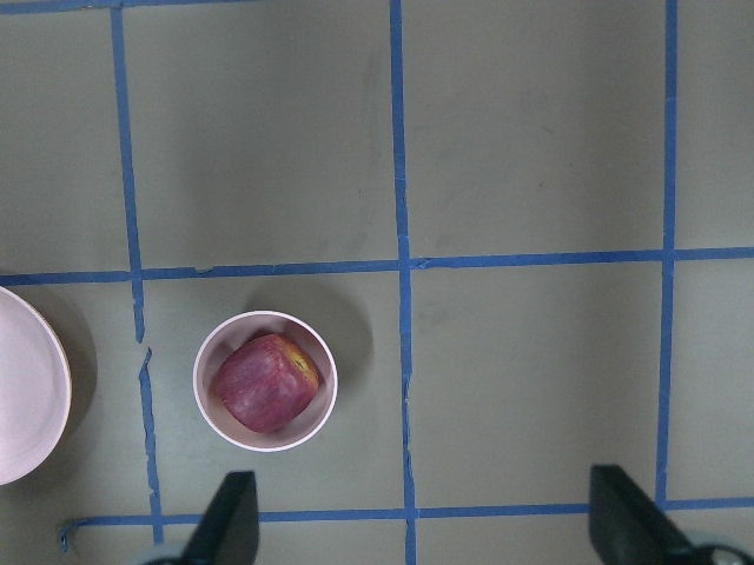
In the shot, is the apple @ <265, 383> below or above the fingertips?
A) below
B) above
B) above
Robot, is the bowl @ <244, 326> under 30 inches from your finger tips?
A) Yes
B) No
A) Yes
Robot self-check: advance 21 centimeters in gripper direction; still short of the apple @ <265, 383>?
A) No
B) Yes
B) Yes
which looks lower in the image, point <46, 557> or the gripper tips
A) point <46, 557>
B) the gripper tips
A) point <46, 557>
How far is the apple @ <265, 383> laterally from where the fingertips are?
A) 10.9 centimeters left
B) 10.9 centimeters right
A) 10.9 centimeters left
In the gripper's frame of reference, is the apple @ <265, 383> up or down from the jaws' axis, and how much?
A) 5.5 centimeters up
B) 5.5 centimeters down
B) 5.5 centimeters down
